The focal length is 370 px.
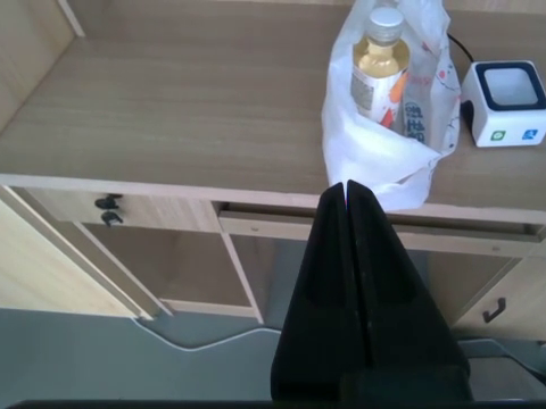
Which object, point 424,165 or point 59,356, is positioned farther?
point 59,356

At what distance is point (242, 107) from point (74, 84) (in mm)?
298

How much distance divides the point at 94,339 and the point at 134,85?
2.840ft

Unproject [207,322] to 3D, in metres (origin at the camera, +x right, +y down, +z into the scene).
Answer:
(-0.200, 0.366, 1.172)

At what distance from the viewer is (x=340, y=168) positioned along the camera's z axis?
41.9 cm

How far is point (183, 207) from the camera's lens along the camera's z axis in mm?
593

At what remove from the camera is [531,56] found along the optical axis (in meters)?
0.633

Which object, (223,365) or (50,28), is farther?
(223,365)

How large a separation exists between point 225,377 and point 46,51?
89.3 cm

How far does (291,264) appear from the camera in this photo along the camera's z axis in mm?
1258

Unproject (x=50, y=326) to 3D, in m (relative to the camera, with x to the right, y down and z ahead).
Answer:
(-0.689, 0.382, 1.216)

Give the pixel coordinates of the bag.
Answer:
(391, 143)

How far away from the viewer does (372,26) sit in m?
0.406

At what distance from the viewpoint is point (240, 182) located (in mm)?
515

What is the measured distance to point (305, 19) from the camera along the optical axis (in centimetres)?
74.5

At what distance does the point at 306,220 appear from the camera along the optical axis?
1.926 feet

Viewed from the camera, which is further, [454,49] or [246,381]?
[246,381]

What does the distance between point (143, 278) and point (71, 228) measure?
278mm
